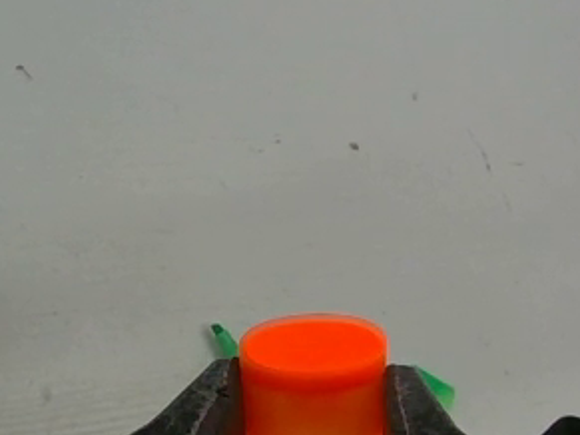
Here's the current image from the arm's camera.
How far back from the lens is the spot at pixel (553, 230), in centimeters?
Estimated at 57.6 cm.
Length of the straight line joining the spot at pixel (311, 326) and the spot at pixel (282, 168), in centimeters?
35.5 cm or so.
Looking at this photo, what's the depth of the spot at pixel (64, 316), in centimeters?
The spot at pixel (64, 316) sits about 40.1 cm away.
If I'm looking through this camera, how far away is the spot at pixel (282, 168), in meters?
I'd say 0.493 m.
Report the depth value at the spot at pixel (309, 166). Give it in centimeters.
Somewhere near 50.3 cm.
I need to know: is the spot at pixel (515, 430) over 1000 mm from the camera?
no
